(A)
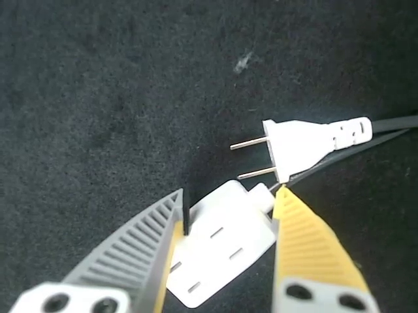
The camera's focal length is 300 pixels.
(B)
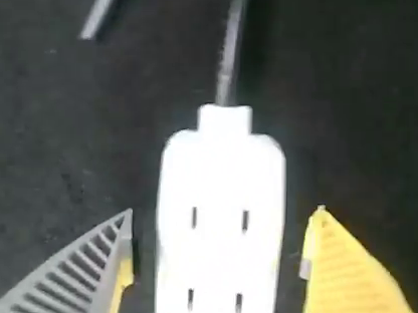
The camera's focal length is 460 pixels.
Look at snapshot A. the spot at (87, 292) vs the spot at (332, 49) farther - the spot at (332, 49)
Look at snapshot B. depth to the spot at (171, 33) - 12.1 cm
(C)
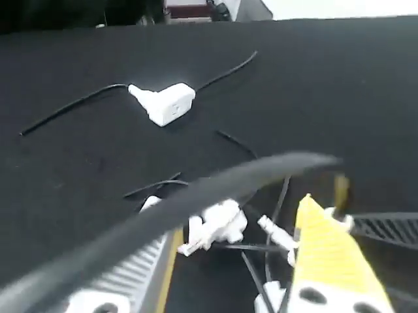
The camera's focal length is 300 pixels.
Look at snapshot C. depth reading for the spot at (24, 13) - 40.1 cm
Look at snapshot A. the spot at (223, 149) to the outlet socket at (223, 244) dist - 3.8 cm
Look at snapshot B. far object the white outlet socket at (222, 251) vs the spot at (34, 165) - the spot at (34, 165)
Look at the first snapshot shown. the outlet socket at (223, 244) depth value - 11.7 cm
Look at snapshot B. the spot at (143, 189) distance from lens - 13.1 cm
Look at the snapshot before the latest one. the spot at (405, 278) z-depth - 13.7 cm
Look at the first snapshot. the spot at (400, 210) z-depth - 13.0 cm
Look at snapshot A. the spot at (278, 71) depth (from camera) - 11.6 cm
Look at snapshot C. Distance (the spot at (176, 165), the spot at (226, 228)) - 8.4 cm
